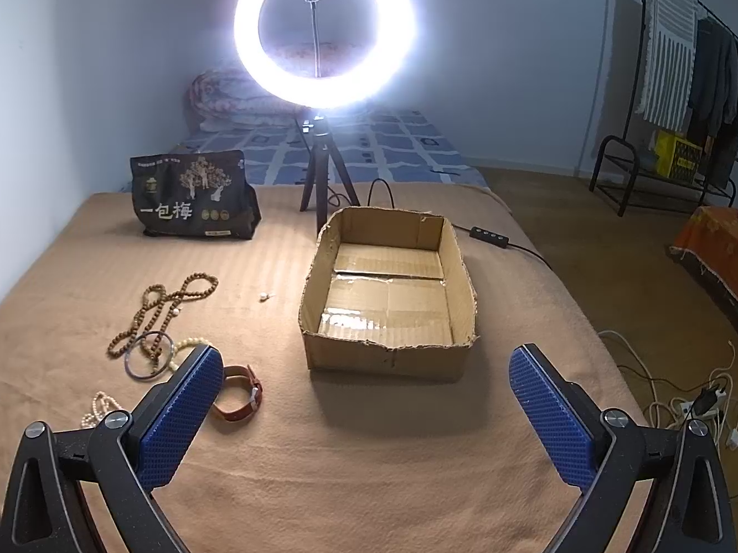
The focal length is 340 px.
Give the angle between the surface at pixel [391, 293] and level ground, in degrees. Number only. 1
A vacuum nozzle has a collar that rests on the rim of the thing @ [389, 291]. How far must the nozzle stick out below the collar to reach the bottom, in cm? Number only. 5.7
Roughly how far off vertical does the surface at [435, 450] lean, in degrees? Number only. 90
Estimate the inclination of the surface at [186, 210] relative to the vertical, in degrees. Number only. 19
